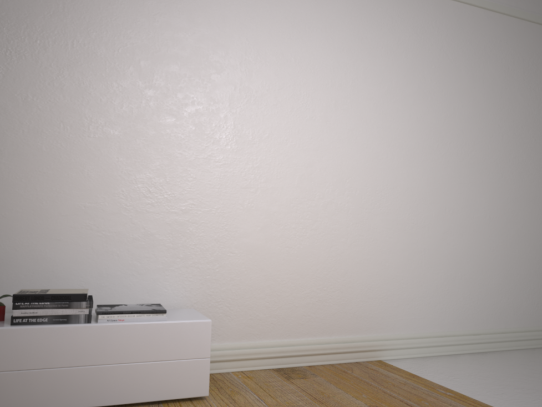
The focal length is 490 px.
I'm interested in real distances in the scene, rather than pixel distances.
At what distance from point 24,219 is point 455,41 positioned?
348cm

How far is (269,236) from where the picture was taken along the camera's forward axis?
3354 mm

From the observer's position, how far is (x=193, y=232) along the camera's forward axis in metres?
3.17

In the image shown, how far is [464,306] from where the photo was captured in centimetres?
392

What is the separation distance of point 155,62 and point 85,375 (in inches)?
74.1

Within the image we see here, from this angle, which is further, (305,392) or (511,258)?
(511,258)

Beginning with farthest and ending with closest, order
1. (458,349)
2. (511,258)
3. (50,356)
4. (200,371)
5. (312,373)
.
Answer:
(511,258) → (458,349) → (312,373) → (200,371) → (50,356)

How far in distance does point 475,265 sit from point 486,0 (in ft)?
7.44

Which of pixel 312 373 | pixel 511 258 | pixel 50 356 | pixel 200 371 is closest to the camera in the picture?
pixel 50 356

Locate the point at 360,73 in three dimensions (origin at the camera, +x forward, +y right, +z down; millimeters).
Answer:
(3696, 679, -985)

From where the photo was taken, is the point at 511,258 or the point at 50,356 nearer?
the point at 50,356

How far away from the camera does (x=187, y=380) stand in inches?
102

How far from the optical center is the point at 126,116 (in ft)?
10.0

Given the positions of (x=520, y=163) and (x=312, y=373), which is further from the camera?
(x=520, y=163)

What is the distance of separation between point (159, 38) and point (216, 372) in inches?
84.9

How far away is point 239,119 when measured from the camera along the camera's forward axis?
3.33 m

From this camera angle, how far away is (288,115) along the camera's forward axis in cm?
346

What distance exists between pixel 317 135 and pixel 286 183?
43 centimetres

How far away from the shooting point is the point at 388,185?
12.2ft

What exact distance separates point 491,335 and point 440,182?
1.33 metres

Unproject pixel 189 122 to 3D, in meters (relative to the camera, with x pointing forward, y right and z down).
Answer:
(3.20, -0.53, -0.52)

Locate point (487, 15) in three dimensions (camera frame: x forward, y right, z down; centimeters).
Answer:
(420, 188, -163)

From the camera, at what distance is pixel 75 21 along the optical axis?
2992 mm
